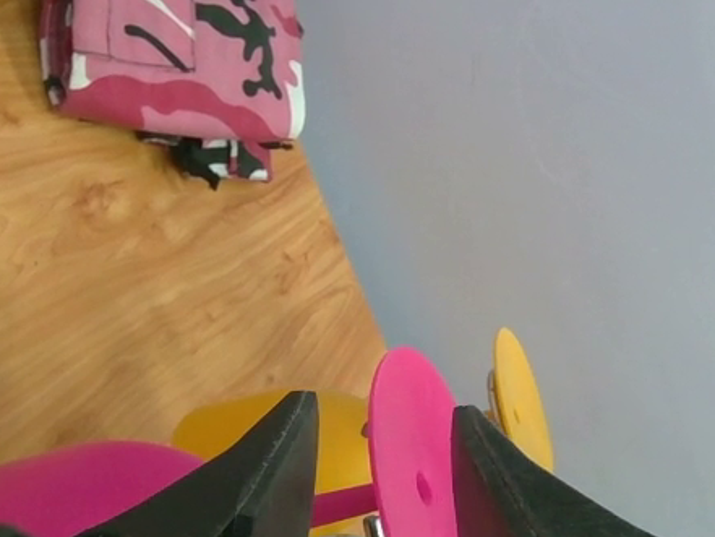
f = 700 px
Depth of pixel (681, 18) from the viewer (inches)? 28.2 in
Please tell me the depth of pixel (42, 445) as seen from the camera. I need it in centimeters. 36.5 cm
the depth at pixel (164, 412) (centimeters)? 45.7 cm
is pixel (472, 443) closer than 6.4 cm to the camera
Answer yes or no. no
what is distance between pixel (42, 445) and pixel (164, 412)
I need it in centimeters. 10.0 cm
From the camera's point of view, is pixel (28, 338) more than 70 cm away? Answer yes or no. no
